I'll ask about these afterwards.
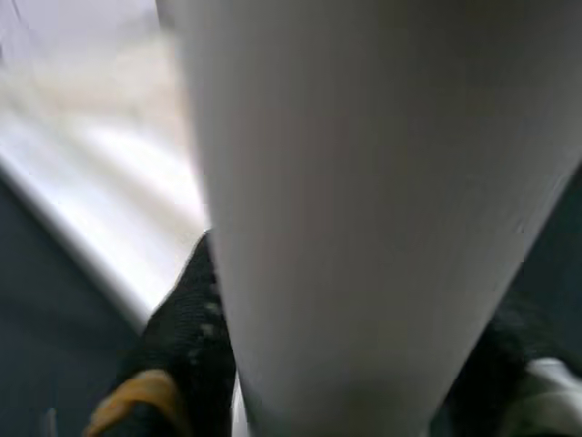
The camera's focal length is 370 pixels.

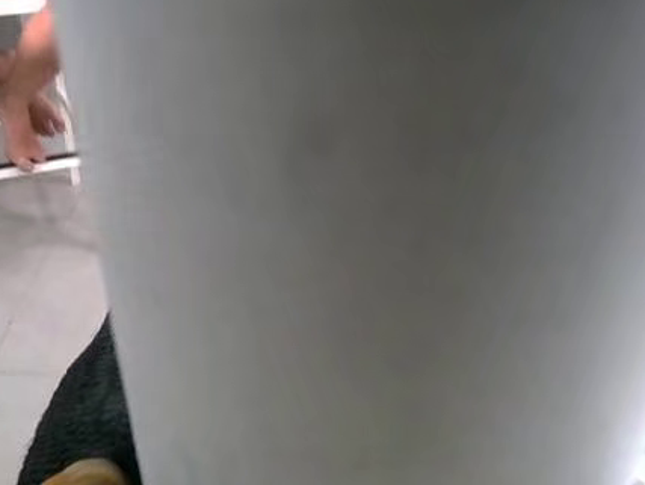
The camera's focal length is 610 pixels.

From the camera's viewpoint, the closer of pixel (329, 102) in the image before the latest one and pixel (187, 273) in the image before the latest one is pixel (329, 102) in the image before the latest one.
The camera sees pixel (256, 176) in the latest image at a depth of 2 in.
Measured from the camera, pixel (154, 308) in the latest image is 2 in away.
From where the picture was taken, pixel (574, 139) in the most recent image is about 2 in away.
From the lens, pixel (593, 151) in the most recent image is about 2 in away.
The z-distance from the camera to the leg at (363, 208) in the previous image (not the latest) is 2 in.
